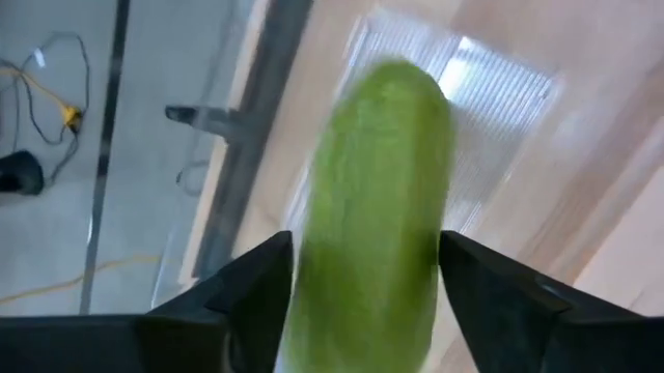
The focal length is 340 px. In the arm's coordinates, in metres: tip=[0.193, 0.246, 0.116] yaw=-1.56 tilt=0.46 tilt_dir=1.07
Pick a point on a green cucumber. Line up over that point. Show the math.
Green cucumber: pixel (379, 207)
Going straight down, the gripper lands at: (366, 248)
Error right in the image ~ 0.008 m
Error up in the image ~ 0.016 m
Image right, in the arm's axes = (cos(yaw), sin(yaw)) = (cos(-1.56), sin(-1.56)) = (0.011, -1.000)
Image up, in the arm's axes = (-sin(yaw), cos(yaw)) = (1.000, 0.011)
Move = error right * image right + error up * image up = 0.008 * (0.011, -1.000) + 0.016 * (1.000, 0.011) = (0.016, -0.008) m
Target = tip + move = (0.193, 0.246) + (0.016, -0.008) = (0.209, 0.238) m
Length of the move = sqrt(0.016**2 + (-0.008)**2) = 0.018 m
Lined up before moving (within 0.02 m)? 0.018 < 0.02, so yes
